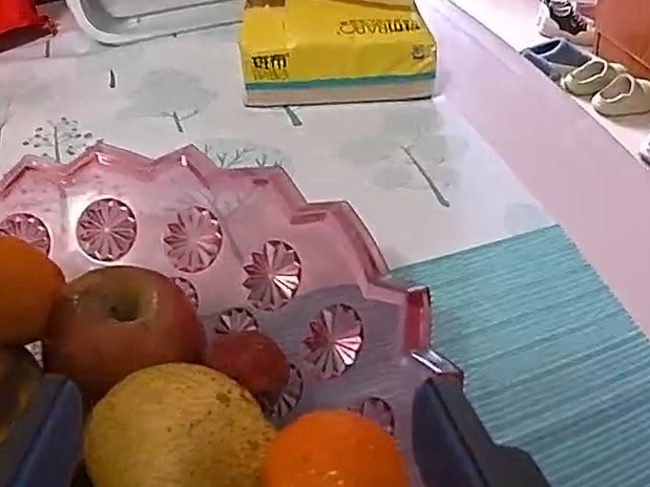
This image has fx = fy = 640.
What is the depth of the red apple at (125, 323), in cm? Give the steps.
Physical span ~ 5.8 cm
Endpoints: (43, 356), (187, 300)
Span in pixels = sqrt((187 - 43)**2 + (356 - 300)**2) = 155 px
Distance = focal length * physical span / span in pixels = 640 * 5.8 / 155 = 23.9 cm
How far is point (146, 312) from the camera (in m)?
0.235
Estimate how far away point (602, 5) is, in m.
1.893
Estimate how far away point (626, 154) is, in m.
0.378
